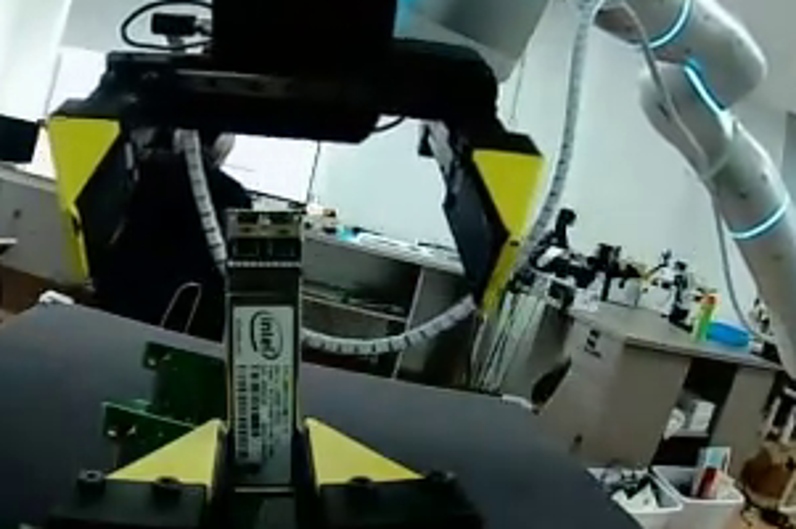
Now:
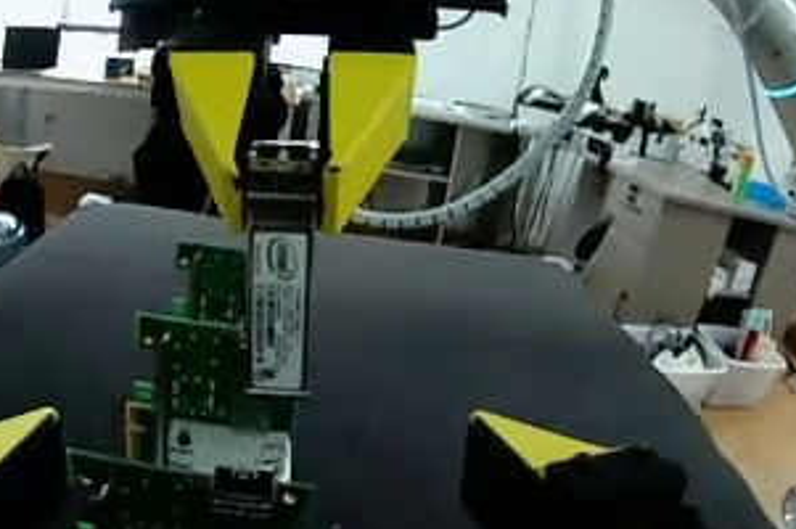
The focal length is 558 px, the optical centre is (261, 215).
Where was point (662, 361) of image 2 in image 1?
[617, 500]
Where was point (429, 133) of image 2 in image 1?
[392, 273]
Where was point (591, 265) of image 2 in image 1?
[547, 407]
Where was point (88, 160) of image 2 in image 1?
[49, 262]
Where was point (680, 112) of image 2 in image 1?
[644, 256]
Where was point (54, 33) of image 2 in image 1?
[33, 127]
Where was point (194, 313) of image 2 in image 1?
[160, 412]
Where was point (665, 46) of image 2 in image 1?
[630, 195]
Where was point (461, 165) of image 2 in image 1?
[421, 306]
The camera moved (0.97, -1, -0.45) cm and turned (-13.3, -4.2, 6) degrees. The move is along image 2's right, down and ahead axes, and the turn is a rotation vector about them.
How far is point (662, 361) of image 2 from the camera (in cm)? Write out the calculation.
In image 1: (617, 500)
Lens distortion: too large to triangulate
Depth ≈ 148.9 cm
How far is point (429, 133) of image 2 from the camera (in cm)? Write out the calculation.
In image 1: (392, 273)
Lens distortion: small
Corrected for the turn = (392, 273) rotated by (13.3, 4.2, -6) degrees = (436, 126)
Disparity in x = 436 - 429 = 7 px, too small to triangulate
Depth ≈ 288.2 cm
